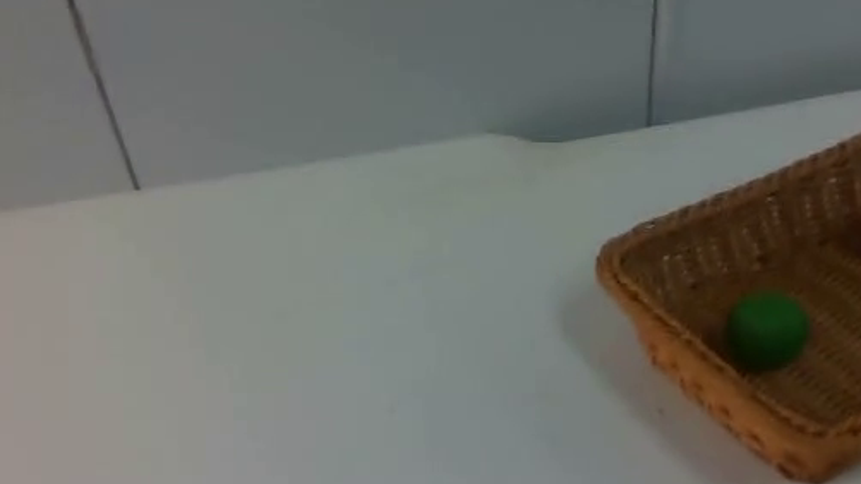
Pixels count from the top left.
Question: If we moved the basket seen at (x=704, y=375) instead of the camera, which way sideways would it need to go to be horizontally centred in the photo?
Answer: left

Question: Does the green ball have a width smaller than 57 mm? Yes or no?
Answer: yes

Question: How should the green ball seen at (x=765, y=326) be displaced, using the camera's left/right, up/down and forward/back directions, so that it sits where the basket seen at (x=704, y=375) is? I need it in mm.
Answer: 41 mm left; 23 mm down; 36 mm back

